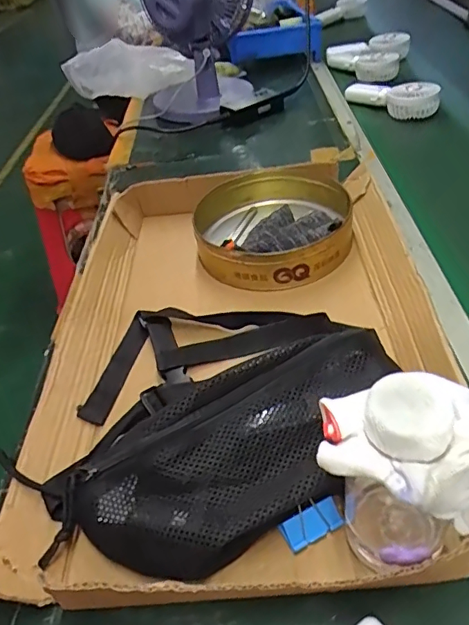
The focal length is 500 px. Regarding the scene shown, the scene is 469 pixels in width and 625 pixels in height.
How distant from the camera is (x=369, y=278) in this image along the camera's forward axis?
55.0cm

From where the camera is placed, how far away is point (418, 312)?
18.25 inches

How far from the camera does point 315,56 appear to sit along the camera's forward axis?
1.141 metres

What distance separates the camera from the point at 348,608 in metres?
0.319

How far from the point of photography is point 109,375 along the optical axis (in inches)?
19.16

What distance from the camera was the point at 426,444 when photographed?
24.0 centimetres

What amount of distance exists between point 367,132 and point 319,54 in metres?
0.321

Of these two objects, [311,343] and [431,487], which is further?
[311,343]

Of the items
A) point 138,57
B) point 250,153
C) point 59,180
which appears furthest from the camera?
point 59,180

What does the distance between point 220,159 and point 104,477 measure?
0.625 m

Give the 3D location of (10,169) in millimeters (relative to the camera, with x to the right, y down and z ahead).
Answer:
(-1010, -648, 2258)

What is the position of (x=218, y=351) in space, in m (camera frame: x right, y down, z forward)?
(-0.015, 0.039, 0.493)

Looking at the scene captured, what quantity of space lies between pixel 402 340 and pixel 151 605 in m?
0.304

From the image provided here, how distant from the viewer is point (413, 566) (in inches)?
11.21

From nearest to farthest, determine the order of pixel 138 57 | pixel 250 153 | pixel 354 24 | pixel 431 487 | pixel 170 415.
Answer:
pixel 431 487 < pixel 170 415 < pixel 250 153 < pixel 138 57 < pixel 354 24

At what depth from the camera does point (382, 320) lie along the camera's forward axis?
50.6 centimetres

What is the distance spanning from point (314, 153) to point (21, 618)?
718 mm

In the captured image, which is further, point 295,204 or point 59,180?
point 59,180

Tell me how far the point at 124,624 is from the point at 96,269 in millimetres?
378

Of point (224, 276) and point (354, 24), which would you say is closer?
point (224, 276)

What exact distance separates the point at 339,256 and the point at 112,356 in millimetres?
273

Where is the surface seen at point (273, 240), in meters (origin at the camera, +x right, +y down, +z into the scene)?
(0.045, -0.083, 0.577)

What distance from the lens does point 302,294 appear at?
0.553 m
